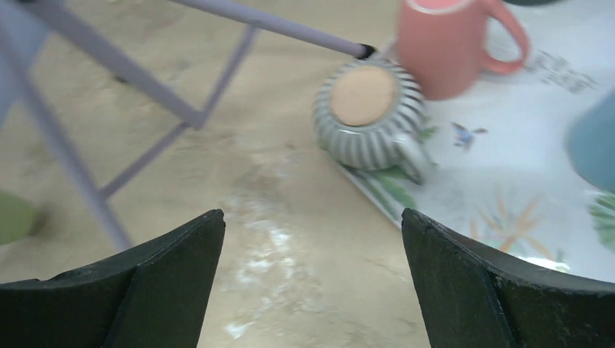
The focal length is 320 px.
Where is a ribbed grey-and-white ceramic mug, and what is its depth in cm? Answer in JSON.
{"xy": [370, 104], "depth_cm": 25.9}
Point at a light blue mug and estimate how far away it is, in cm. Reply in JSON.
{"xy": [590, 141], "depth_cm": 26.7}
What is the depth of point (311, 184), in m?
0.342
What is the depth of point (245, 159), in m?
0.376
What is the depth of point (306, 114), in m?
0.371
